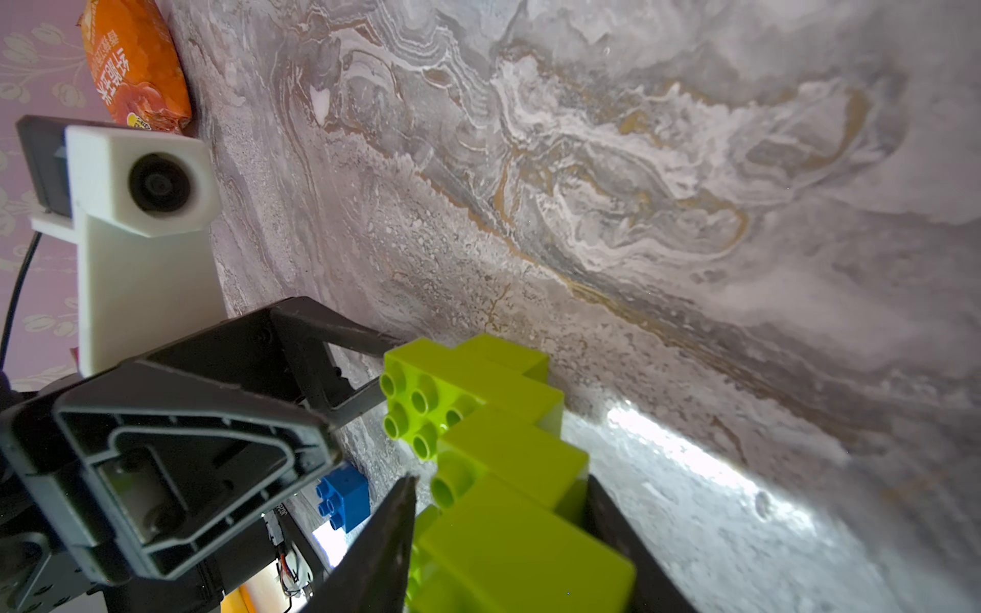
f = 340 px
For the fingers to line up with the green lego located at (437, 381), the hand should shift 0.018 m left.
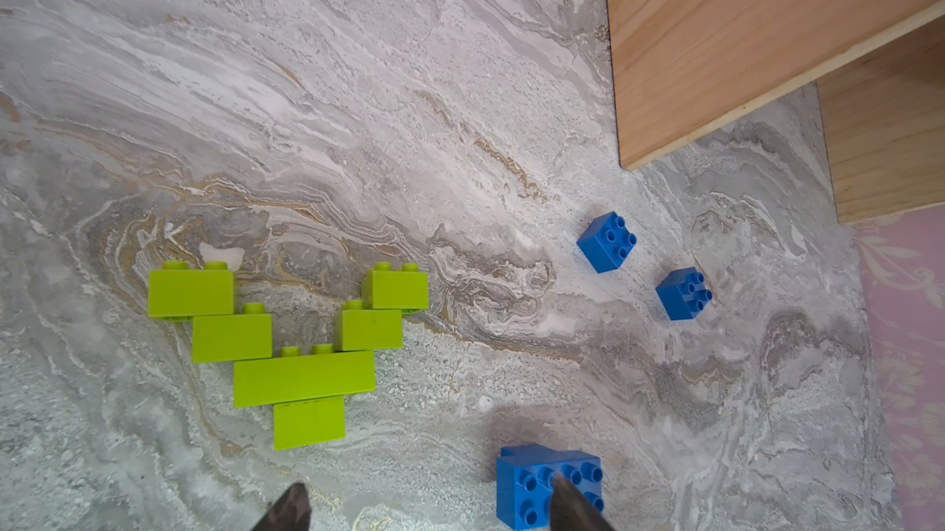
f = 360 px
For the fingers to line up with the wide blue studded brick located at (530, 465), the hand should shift 0.056 m right.
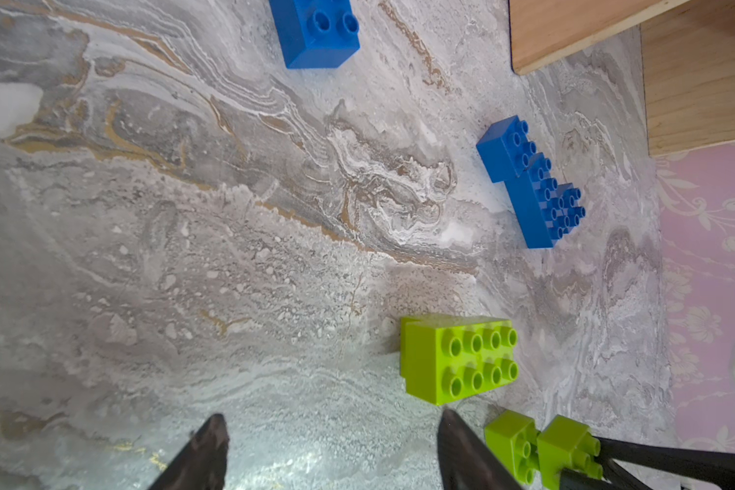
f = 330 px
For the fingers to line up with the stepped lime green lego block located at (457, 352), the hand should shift 0.056 m right.
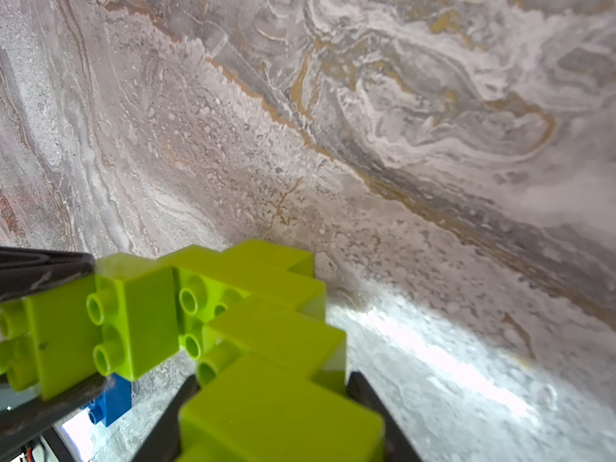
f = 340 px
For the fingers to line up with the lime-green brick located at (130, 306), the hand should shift 0.045 m left.
